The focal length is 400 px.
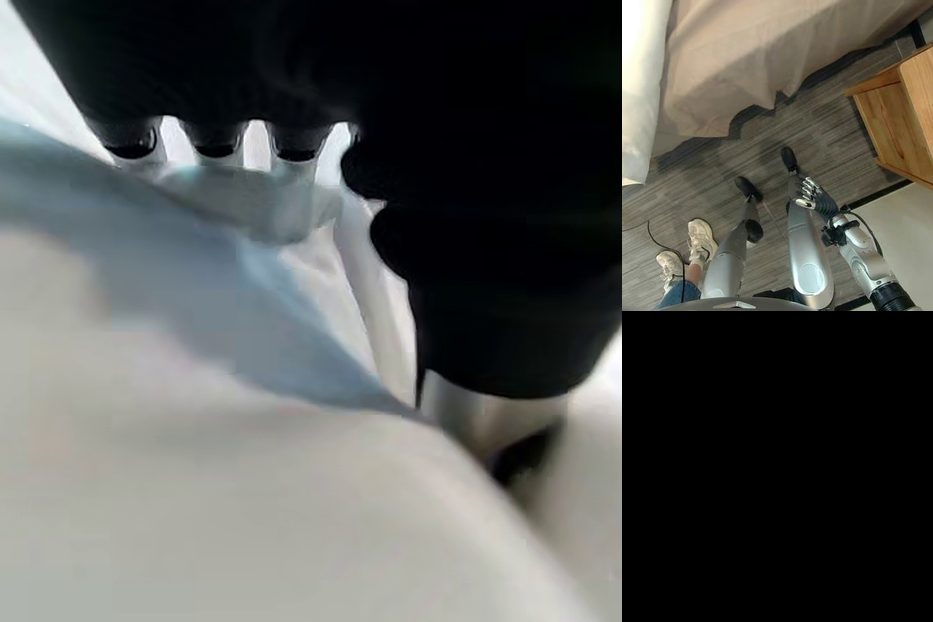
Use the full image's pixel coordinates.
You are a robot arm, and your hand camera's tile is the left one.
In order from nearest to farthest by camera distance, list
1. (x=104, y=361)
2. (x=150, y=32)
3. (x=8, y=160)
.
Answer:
(x=150, y=32) < (x=104, y=361) < (x=8, y=160)

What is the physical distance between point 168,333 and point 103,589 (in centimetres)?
5.1

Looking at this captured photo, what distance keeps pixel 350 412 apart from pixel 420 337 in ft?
0.069

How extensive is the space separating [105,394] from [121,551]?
0.100 ft

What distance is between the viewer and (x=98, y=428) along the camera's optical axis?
0.074 m

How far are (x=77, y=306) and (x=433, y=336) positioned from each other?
0.262 ft

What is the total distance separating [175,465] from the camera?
7.0 cm

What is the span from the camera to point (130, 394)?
80mm

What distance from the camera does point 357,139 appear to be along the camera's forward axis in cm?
6.8

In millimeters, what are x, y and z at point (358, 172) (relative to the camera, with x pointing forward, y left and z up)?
(65, -7, 21)

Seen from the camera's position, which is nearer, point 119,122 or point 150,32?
point 150,32

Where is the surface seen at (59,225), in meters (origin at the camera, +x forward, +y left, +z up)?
(0.108, 0.069, 0.023)

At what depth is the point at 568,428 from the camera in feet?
0.329

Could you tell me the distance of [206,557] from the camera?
6.1 cm

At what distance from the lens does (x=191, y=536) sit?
0.206 feet

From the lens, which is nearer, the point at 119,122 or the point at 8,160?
the point at 119,122

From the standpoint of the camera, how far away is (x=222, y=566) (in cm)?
6.0

